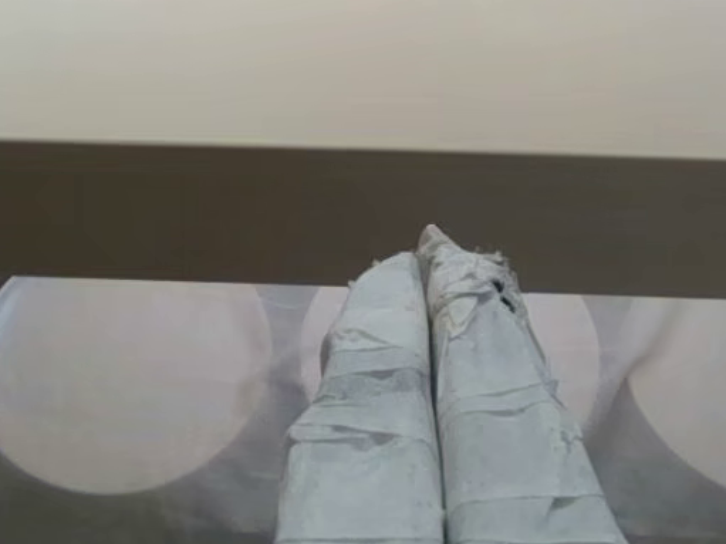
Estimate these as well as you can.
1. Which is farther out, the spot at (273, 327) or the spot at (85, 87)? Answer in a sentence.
Of the spot at (273, 327) and the spot at (85, 87), the one with the larger depth is the spot at (273, 327).
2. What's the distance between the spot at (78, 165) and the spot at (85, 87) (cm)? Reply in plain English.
Straight-line distance, the spot at (78, 165) to the spot at (85, 87): 2.8 cm.
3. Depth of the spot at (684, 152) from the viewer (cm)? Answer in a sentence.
The camera sees the spot at (684, 152) at a depth of 30.5 cm.
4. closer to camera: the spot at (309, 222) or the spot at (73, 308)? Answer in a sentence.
Looking at the spot at (309, 222) and the spot at (73, 308), what sits nearer the lens is the spot at (309, 222).
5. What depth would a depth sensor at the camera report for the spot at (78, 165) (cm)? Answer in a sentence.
The spot at (78, 165) has a depth from the camera of 31.9 cm.
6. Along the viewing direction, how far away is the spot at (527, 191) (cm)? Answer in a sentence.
In camera coordinates, the spot at (527, 191) has a depth of 32.2 cm.
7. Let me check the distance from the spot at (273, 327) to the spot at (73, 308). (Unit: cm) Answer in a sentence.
The estimated distance from the spot at (73, 308) to the spot at (273, 327) is 16.9 cm.
